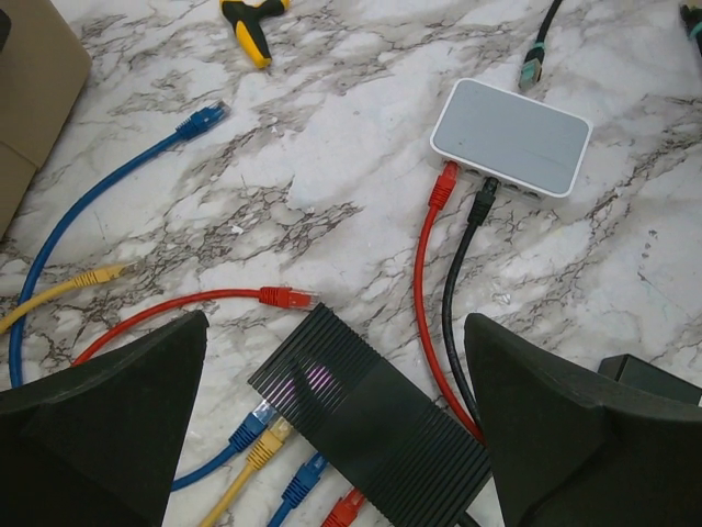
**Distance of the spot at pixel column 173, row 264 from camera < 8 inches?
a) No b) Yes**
a

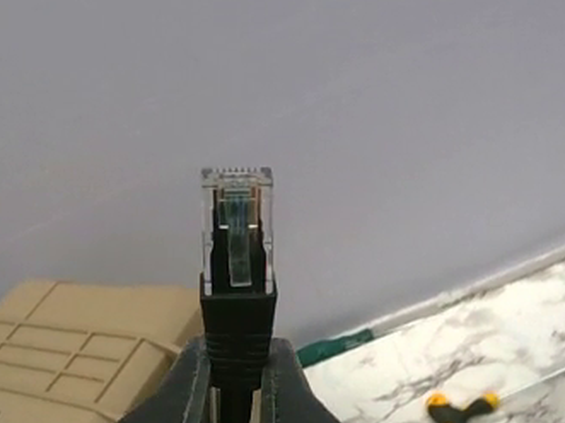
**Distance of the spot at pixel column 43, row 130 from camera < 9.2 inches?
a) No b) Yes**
a

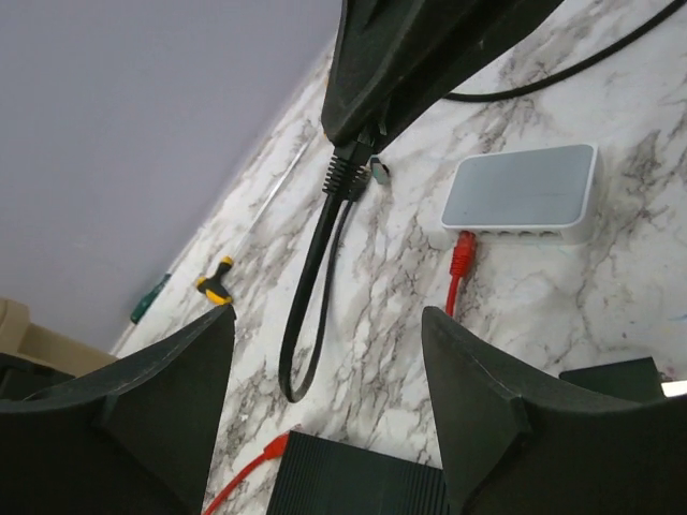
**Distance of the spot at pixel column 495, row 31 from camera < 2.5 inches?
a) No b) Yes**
a

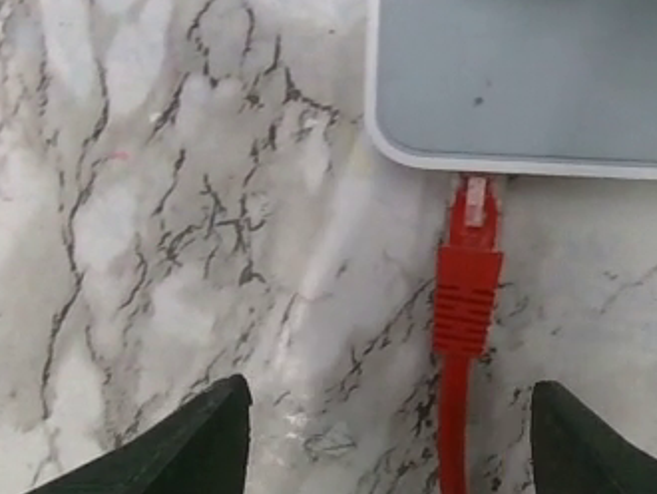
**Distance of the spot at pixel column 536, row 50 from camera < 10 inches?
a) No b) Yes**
b

